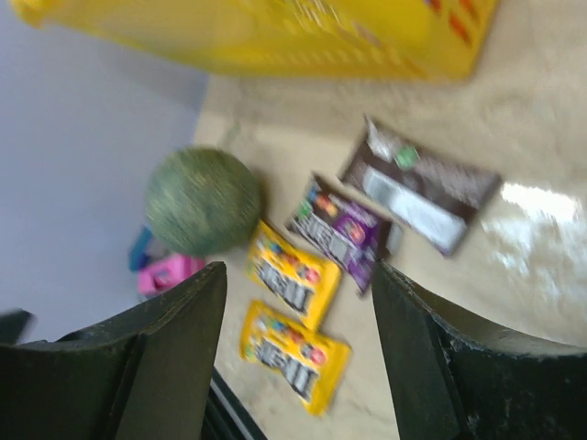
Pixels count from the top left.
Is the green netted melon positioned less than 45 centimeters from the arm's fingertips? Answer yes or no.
Yes.
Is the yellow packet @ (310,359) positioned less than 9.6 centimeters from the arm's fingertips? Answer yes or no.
No.
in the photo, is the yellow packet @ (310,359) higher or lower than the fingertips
Lower.
